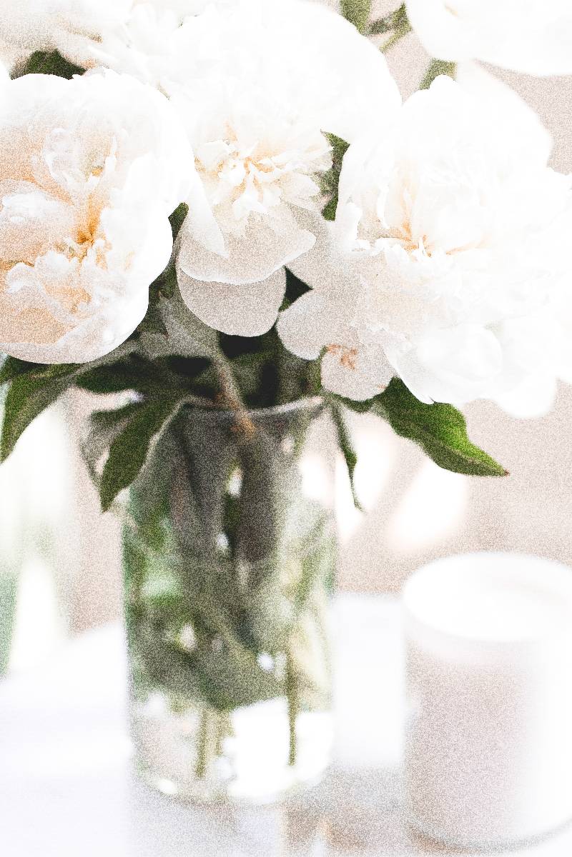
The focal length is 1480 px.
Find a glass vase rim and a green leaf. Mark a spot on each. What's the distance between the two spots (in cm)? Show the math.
Glass vase rim: at (260, 411), depth ~ 75.6 cm
Green leaf: at (434, 431), depth ~ 72.3 cm
Difference in the image plane ~ 8.6 cm
Depth difference = 75.6 - 72.3 = 3.3 cm
Total distance = sqrt(difference in the image plane**2 + depth difference**2) = sqrt(8.6**2 + 3.3**2) = 9.2 cm
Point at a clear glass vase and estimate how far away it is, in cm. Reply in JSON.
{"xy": [230, 605], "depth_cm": 78.1}
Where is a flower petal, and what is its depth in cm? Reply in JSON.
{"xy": [246, 251], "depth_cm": 64.2}
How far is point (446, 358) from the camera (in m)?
0.64
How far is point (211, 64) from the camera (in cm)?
61.6
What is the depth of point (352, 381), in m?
0.68
